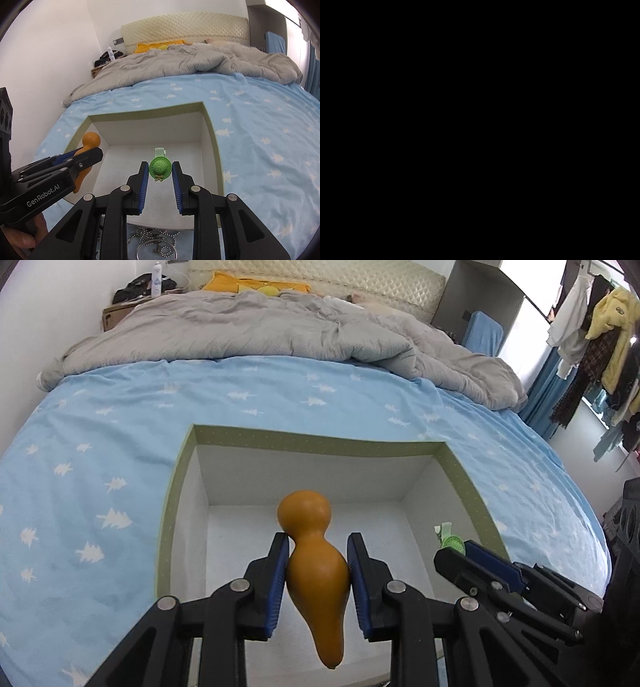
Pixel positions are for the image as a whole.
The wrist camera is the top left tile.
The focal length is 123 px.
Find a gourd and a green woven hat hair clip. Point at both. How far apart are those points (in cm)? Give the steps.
Gourd: at (90, 141), depth ≈ 14.7 cm
Green woven hat hair clip: at (160, 168), depth ≈ 11.9 cm
Offset in the image plane ≈ 9.7 cm
Depth offset = 14.7 - 11.9 = 2.8 cm
Total distance = √(offset in the image plane² + depth offset²) = √(9.7² + 2.8²) = 10.1 cm
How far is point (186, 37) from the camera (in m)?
1.149
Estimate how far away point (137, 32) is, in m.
1.183
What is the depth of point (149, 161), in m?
0.256
